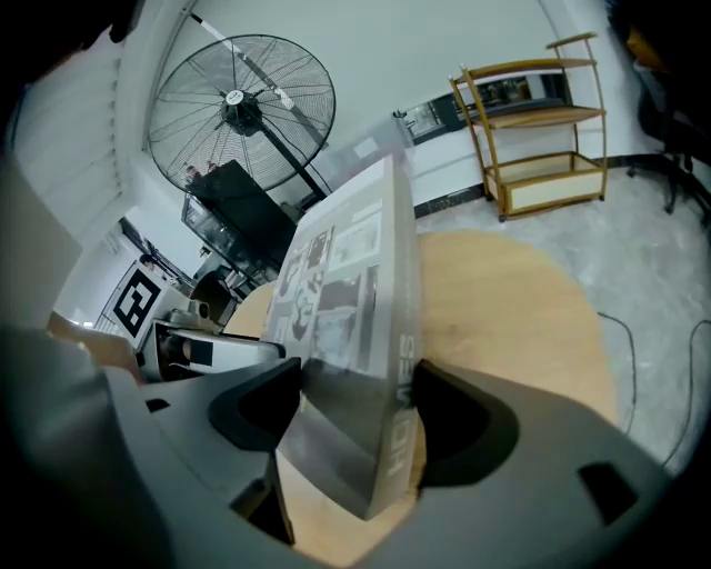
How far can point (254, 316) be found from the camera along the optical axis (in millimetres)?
498

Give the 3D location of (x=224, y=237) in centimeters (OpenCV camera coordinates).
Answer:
(-77.4, -26.5, 82.9)

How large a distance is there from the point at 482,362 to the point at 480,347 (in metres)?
0.013

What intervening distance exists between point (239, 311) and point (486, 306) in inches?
30.58

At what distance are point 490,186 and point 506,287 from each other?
960 millimetres

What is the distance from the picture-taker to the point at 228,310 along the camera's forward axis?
1.014 metres

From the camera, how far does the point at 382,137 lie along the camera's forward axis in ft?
1.940

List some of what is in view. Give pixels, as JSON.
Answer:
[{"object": "black pedestal fan", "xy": [240, 106]}]

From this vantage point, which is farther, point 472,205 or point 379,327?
point 472,205

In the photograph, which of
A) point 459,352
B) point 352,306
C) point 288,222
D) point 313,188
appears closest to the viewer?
point 352,306

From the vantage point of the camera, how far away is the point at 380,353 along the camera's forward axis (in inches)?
2.83

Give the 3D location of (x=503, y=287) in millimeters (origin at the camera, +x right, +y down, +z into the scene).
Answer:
(145, 5, 133)

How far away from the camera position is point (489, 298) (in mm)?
135

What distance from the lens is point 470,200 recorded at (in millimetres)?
843

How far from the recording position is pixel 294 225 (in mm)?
1121

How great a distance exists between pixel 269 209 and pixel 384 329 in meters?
1.169

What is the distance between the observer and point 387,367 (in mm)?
67

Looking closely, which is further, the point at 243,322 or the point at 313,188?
the point at 313,188
